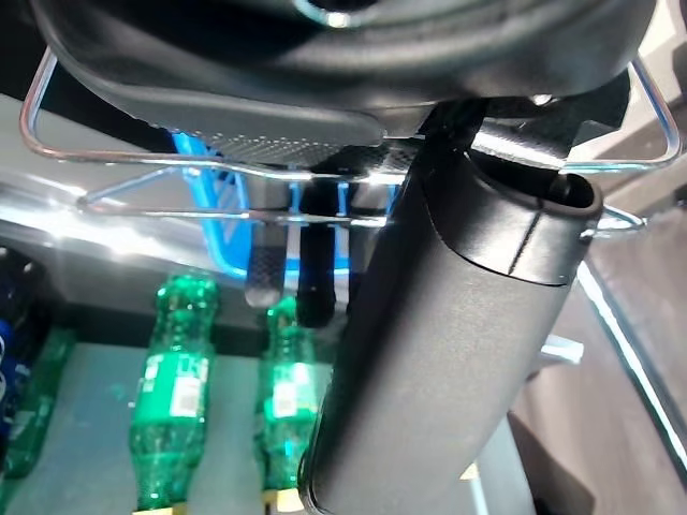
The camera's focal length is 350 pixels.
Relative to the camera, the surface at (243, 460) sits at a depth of 54.0 cm.
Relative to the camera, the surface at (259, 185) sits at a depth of 16.8 cm.
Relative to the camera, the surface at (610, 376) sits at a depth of 100.3 cm.
